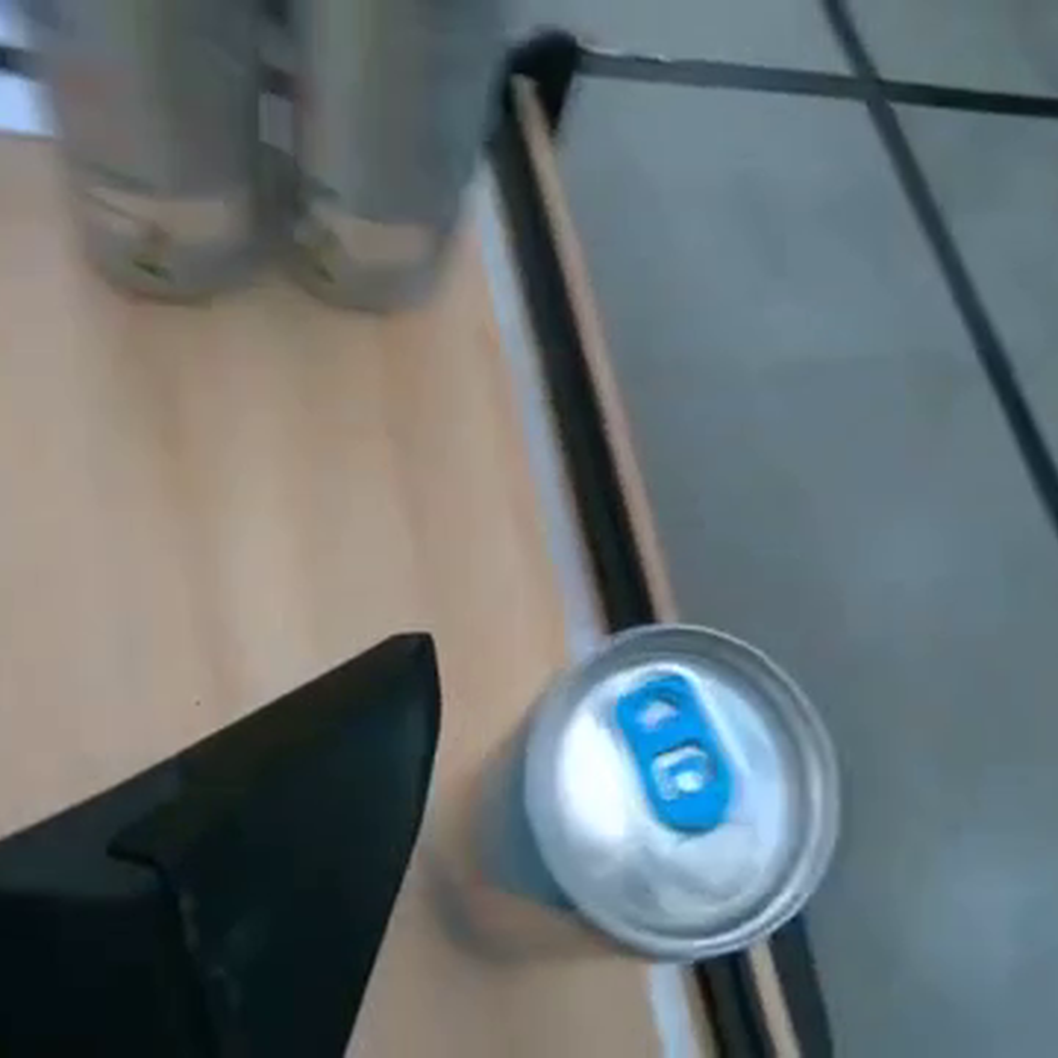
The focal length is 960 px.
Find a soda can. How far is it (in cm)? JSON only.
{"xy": [145, 60], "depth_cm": 21.5}
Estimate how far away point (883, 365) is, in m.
1.774
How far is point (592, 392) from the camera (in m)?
0.337
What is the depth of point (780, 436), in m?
1.624
